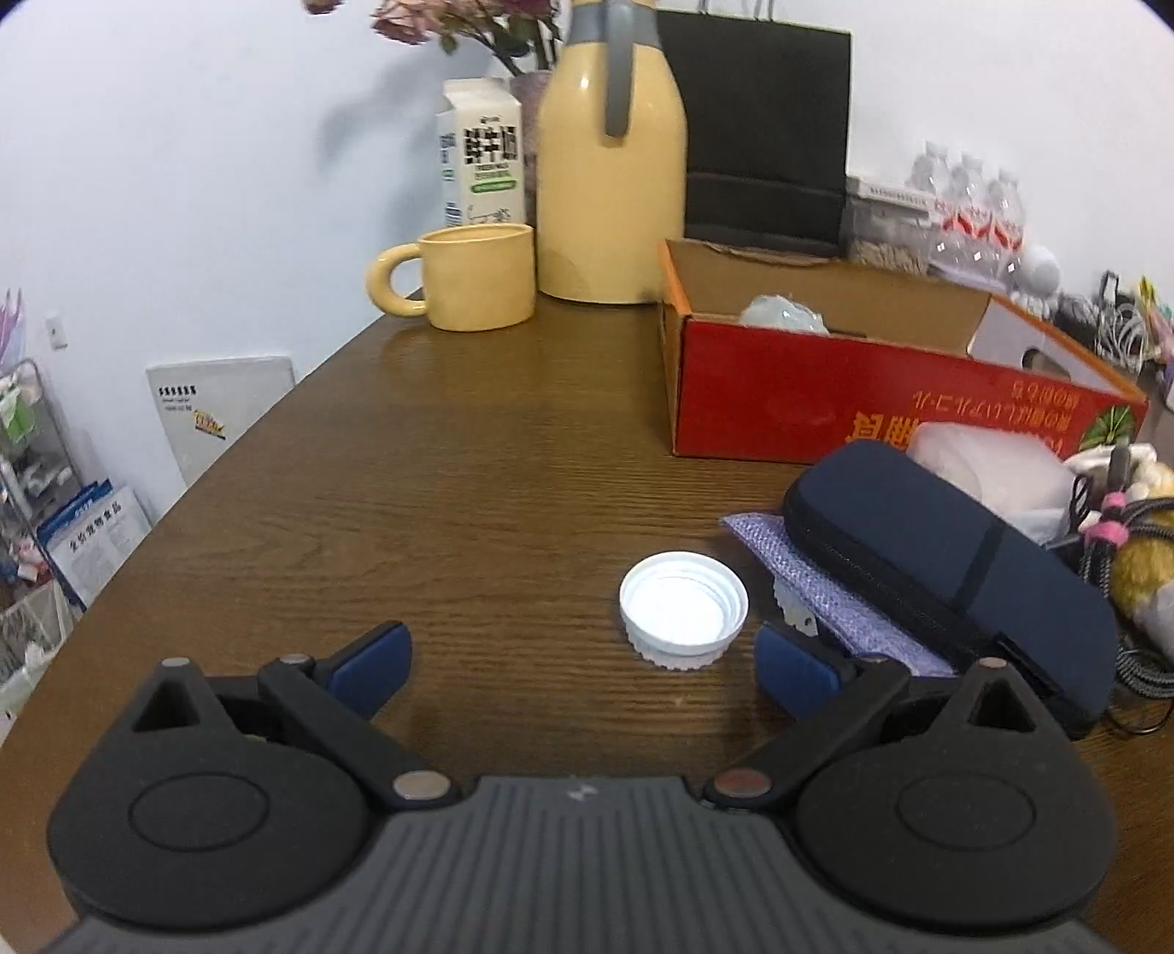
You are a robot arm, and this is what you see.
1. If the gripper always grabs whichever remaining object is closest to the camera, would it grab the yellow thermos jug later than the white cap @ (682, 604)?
Yes
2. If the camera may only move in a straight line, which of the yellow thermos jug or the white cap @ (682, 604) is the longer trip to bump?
The yellow thermos jug
